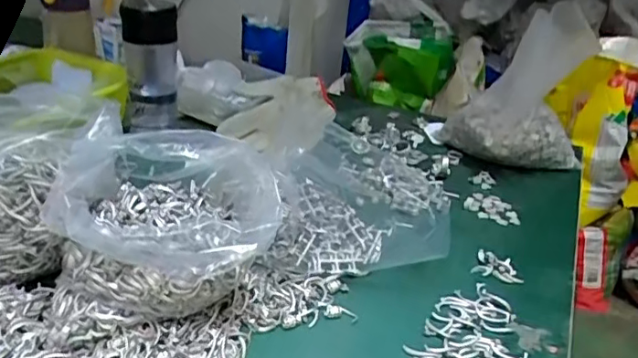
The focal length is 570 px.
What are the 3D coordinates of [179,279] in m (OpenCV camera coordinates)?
(-0.104, 0.074, 0.424)

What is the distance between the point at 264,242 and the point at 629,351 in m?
1.49

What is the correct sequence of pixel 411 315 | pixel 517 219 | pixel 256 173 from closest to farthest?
pixel 256 173
pixel 411 315
pixel 517 219

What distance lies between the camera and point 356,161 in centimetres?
74.3

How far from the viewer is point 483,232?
62.6cm

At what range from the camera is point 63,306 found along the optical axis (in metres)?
0.43

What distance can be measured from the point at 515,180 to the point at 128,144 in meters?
0.53

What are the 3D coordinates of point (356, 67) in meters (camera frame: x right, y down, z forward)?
(0.114, -0.344, 1.749)

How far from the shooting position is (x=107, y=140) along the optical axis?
1.437 ft

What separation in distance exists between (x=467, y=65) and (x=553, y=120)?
2.773ft

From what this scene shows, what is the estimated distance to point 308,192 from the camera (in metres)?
0.56

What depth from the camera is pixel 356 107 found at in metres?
0.90

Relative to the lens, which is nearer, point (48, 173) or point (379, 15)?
point (48, 173)

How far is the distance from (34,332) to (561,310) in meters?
0.45

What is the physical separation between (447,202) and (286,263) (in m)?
0.23

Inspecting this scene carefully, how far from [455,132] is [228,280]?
18.75 inches

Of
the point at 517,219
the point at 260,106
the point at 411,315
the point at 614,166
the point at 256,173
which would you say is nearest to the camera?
the point at 256,173

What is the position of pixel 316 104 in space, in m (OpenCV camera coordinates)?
(-0.003, -0.107, 0.817)

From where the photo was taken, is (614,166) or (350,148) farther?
(614,166)

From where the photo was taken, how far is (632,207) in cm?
171.0

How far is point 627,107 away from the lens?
65.36 inches

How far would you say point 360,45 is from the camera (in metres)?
1.68

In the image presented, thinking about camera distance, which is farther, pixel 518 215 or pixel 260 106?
pixel 260 106
